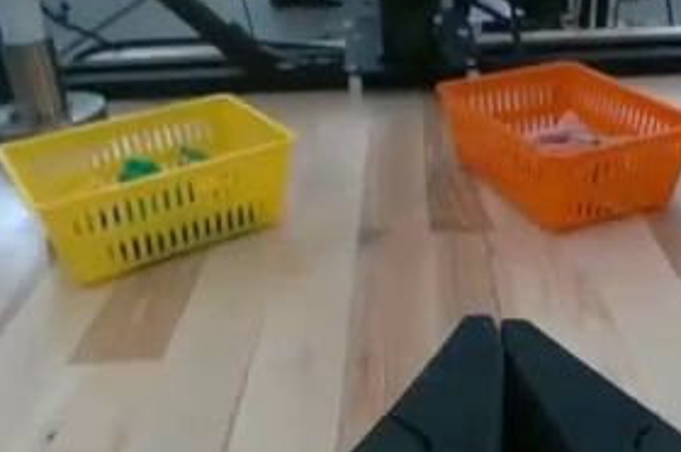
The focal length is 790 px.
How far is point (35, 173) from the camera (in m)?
0.489
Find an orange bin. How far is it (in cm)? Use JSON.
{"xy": [599, 183], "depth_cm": 46.2}
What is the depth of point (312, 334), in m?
0.390
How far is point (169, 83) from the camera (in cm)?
73.3
